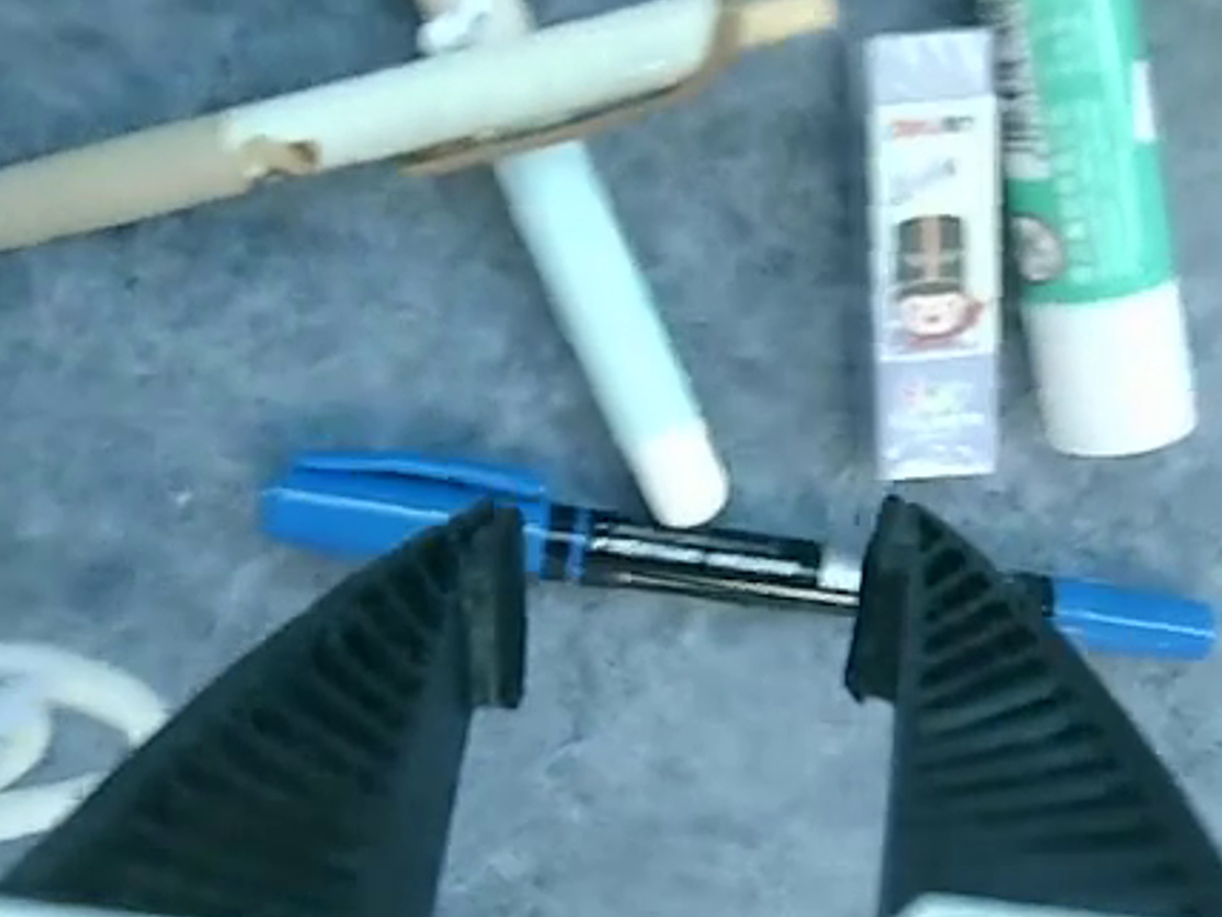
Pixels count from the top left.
Operator: Length of the straight line joining the blue pen located at 335,504 and the small box located at 932,104?
Robot: approximately 9.7 cm
Operator: Width of the small box greater than 3.5 cm?
Robot: nope
Operator: From the camera, how far is the blue pen?
Robot: approximately 18.0 cm
